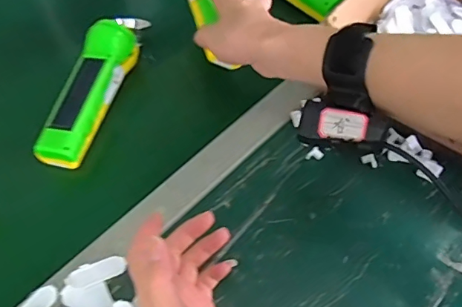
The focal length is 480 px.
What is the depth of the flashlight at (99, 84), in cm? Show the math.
Edges: (125, 18), (56, 167)
Physical span ~ 17.2 cm
Span in the image = sqrt((125 - 56)**2 + (167 - 18)**2) = 164 px
Distance = focal length * physical span / span in the image = 480 * 17.2 / 164 = 50.3 cm
